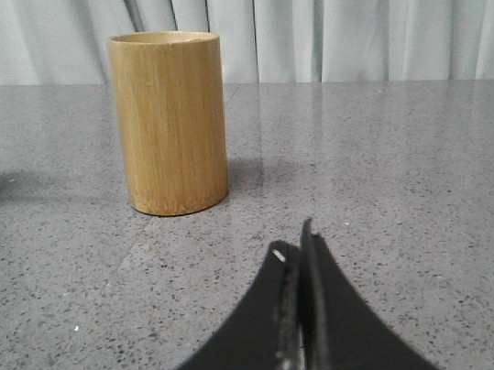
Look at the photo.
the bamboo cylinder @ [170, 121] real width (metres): 0.078
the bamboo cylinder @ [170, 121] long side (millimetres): 150
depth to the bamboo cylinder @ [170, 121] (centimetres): 32.1
